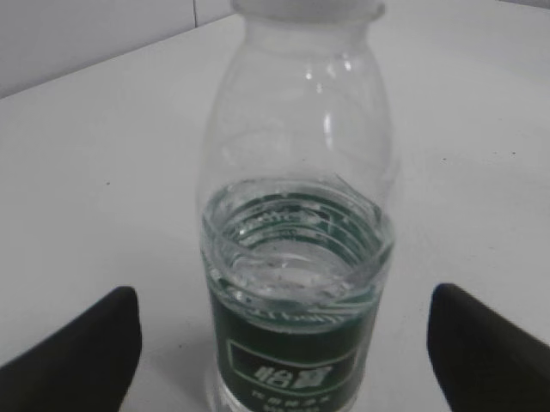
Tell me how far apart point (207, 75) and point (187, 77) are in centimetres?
2.1

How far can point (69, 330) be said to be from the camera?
9.3 cm

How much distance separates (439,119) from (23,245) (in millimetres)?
332

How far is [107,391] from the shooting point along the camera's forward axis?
9.9 cm

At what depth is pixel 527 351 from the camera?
0.271 ft

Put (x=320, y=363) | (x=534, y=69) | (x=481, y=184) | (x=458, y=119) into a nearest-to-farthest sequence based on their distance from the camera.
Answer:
(x=320, y=363)
(x=481, y=184)
(x=458, y=119)
(x=534, y=69)

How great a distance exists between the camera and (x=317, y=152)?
1.088 feet

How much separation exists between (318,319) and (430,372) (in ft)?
0.344

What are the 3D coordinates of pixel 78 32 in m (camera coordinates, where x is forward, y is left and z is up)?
(0.436, 0.201, 0.163)

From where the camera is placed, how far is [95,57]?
1.525 feet

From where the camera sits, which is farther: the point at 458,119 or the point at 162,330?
the point at 458,119

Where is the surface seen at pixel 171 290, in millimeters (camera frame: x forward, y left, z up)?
(223, 54, -52)

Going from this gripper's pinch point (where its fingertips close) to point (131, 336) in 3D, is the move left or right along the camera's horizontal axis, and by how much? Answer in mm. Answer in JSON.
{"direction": "left", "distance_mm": 40}

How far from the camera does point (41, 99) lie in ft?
1.273

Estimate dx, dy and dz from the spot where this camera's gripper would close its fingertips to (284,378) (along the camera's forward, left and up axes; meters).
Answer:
(0.007, 0.000, -0.020)

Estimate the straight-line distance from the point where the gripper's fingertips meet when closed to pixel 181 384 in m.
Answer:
0.091

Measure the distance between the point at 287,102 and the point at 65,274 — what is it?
0.807 feet

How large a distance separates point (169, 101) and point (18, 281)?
0.704 feet

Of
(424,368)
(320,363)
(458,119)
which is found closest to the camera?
(320,363)

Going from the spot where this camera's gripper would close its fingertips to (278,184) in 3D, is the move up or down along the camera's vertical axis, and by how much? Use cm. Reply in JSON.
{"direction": "up", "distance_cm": 4.1}

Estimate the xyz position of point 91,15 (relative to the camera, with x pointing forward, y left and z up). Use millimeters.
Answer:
(439, 189, 182)

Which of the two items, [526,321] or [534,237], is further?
[534,237]

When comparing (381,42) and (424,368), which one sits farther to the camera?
(381,42)

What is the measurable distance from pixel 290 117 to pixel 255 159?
0.075 metres

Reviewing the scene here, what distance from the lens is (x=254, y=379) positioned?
0.131 metres

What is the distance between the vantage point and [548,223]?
27.1 centimetres

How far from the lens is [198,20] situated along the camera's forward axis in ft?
1.834
